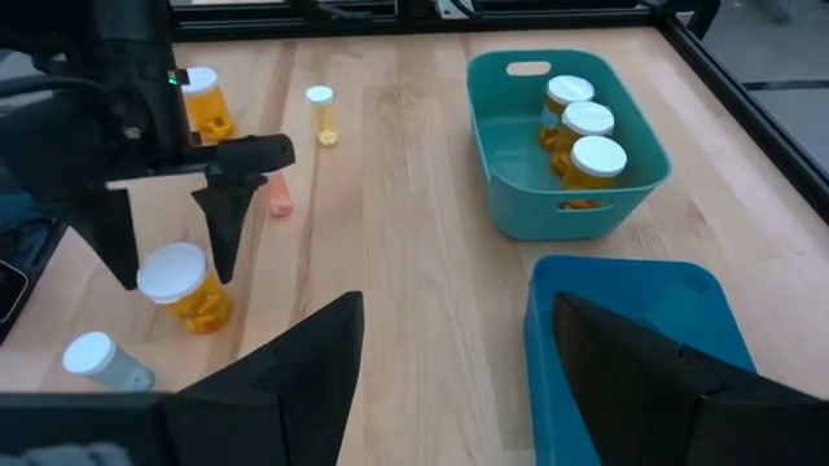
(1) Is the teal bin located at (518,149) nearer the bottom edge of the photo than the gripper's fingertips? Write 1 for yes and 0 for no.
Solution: 0.
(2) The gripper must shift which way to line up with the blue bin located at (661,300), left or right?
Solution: Right.
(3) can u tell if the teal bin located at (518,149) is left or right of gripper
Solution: Right.
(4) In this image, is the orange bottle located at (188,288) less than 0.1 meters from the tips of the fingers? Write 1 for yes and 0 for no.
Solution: 0
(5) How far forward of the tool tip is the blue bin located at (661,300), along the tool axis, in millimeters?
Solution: 182 millimeters.
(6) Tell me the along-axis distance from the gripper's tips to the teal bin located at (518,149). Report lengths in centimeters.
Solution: 36.3 centimeters.
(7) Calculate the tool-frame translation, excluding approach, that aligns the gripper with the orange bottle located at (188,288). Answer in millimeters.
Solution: Left 162 millimeters and down 74 millimeters.
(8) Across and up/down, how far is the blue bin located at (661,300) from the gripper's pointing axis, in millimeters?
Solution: Right 174 millimeters and down 102 millimeters.
